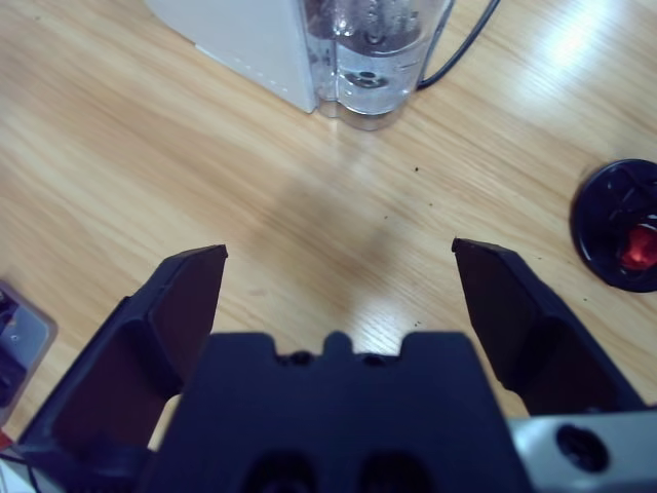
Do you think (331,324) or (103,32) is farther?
(103,32)

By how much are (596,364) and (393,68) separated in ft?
0.633

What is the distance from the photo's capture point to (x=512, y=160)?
0.258 metres

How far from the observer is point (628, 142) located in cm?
25.5

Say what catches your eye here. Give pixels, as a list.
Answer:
- black cable [464, 47]

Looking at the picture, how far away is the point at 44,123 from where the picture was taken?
0.890 feet

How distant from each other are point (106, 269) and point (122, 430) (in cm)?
24.7

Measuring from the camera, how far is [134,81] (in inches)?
10.72

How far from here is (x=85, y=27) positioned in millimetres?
278

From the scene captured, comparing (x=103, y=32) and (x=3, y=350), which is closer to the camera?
(x=3, y=350)

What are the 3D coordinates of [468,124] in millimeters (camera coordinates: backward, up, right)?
(-261, 117, 113)

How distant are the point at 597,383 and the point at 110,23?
0.425 meters

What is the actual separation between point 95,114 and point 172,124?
7.4cm

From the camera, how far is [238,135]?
266 mm

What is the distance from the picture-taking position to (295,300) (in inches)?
10.04

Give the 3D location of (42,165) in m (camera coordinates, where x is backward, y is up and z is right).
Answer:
(-0.268, 0.086, -0.266)

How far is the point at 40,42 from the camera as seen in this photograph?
0.278 meters
